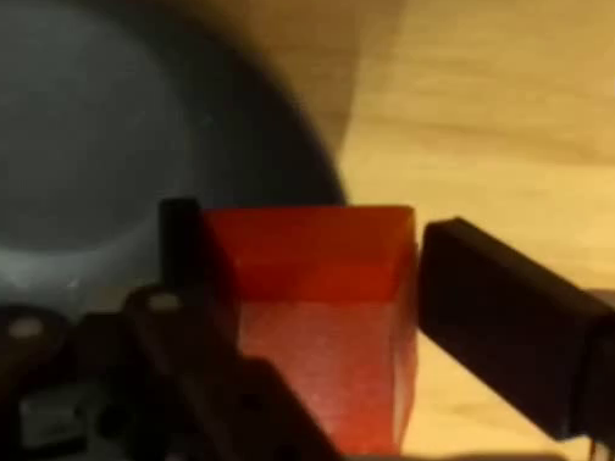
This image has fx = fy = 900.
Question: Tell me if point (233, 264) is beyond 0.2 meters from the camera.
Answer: Nope

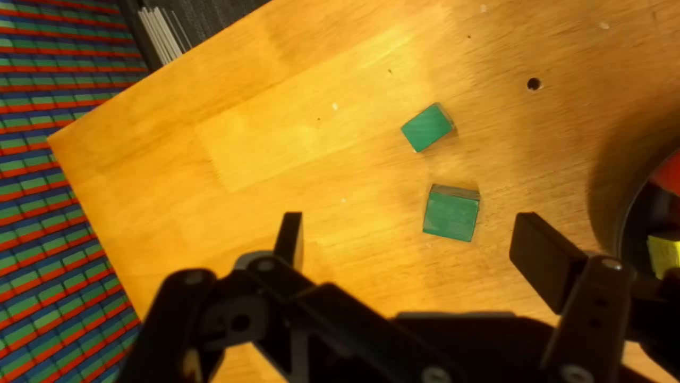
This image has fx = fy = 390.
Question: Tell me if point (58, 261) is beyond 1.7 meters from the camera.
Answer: Nope

